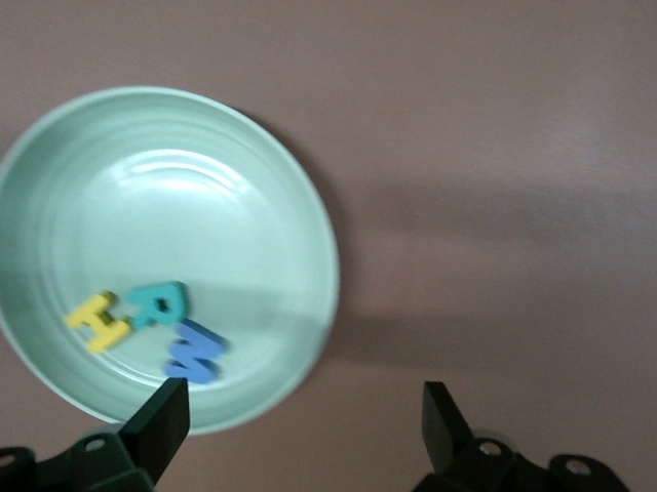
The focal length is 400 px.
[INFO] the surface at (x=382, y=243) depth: 9.5 in.
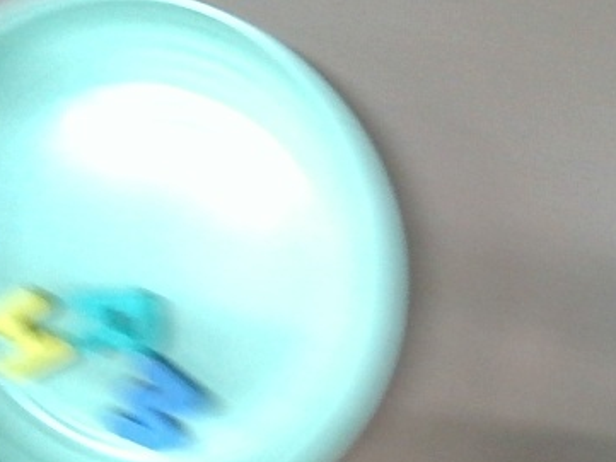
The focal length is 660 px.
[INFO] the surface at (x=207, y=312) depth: 10.7 in.
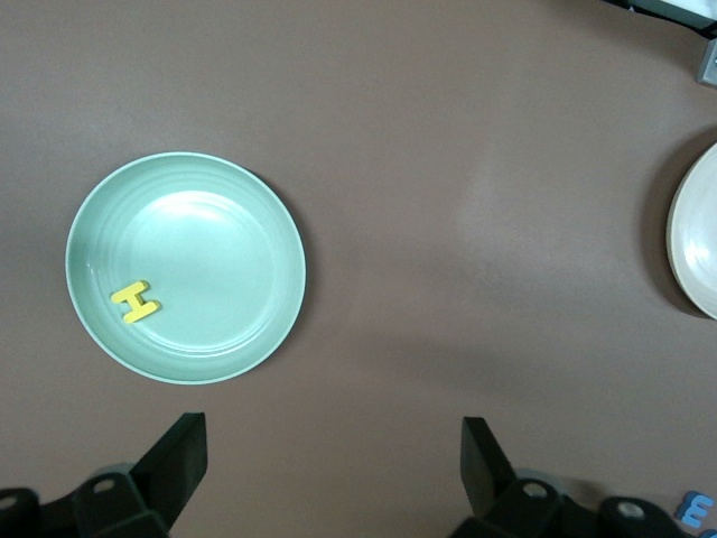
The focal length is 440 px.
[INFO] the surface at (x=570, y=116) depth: 15.8 in.
